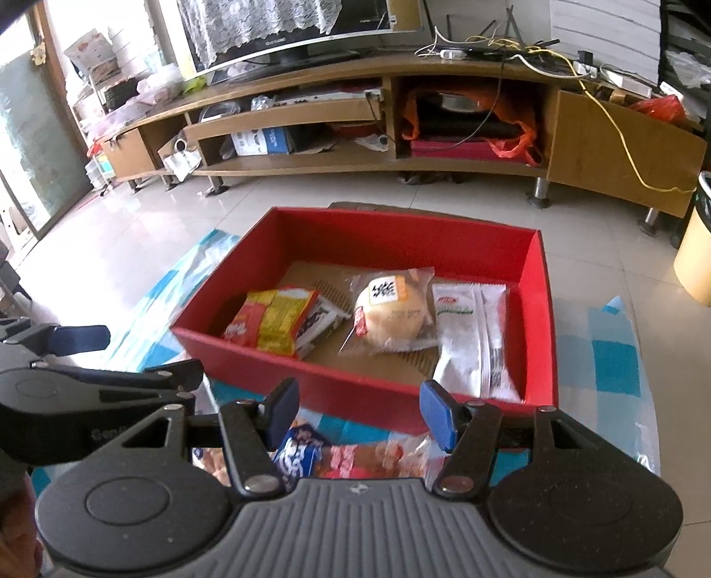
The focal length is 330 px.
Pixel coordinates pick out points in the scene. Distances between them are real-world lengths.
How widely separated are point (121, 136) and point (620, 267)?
6.299 feet

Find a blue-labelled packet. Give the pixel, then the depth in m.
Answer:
[300, 449], 0.204 m

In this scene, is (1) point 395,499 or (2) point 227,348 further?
(2) point 227,348

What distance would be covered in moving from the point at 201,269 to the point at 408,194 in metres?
0.676

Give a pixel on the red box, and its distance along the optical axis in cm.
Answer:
[365, 395], 19.8 cm

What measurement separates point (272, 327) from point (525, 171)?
0.758 m

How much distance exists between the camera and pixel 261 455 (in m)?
0.066

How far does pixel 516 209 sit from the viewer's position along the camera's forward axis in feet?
2.641

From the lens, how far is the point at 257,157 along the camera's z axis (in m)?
0.993

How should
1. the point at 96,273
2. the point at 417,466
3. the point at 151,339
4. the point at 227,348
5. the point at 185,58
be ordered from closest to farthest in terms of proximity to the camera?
the point at 417,466, the point at 227,348, the point at 151,339, the point at 185,58, the point at 96,273

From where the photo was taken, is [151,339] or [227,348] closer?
[227,348]

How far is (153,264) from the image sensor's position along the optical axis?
93.1cm

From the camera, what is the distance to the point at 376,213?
317 millimetres

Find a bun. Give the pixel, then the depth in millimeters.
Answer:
(391, 313), 253 millimeters

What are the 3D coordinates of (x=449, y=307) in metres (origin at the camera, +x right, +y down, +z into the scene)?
(0.081, -0.002, 0.285)

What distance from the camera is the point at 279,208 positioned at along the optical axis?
0.349 m

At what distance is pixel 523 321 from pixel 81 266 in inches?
63.97

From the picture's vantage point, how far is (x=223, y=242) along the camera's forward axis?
17.50 inches

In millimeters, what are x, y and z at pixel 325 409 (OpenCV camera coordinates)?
(-25, 74, 239)

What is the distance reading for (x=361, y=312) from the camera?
0.846 ft
